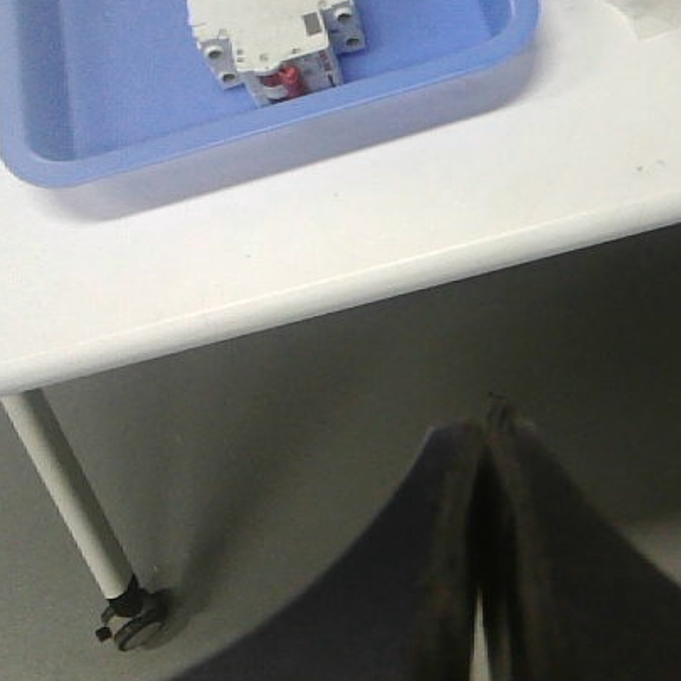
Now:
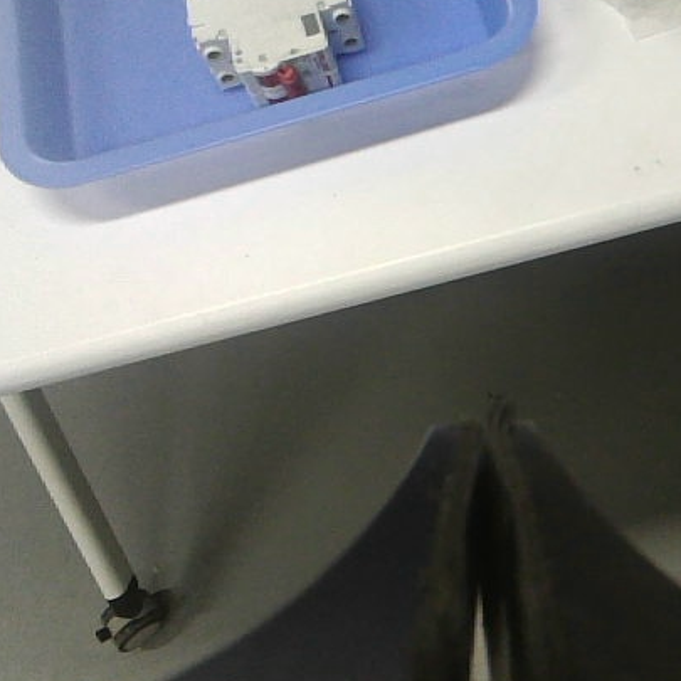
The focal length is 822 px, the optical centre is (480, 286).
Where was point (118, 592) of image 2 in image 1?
[118, 591]
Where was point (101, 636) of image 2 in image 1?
[101, 635]
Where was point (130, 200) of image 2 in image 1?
[131, 200]
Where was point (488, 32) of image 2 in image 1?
[490, 32]
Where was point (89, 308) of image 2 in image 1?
[90, 308]
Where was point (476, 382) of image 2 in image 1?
[477, 382]
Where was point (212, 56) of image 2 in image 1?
[213, 55]
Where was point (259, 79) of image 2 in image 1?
[260, 79]
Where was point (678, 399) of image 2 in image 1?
[679, 399]
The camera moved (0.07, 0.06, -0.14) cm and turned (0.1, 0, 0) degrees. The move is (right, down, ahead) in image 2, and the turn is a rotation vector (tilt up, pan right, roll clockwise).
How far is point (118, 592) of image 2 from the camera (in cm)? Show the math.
In image 1: (118, 591)
Lens distortion: small
With the camera's turn undone = (118, 591) rotated by (-0.1, 0, 0) degrees = (118, 593)
Shift in y = 593 - 592 = 1 px, too small to triangulate
Depth by eye ≈ 98.7 cm
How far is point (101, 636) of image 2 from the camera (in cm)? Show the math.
In image 1: (101, 635)
Lens distortion: small
With the camera's turn undone = (101, 635) rotated by (-0.1, 0, 0) degrees = (101, 637)
Shift in y = 637 - 636 = 1 px, too small to triangulate
Depth by eye ≈ 107.7 cm
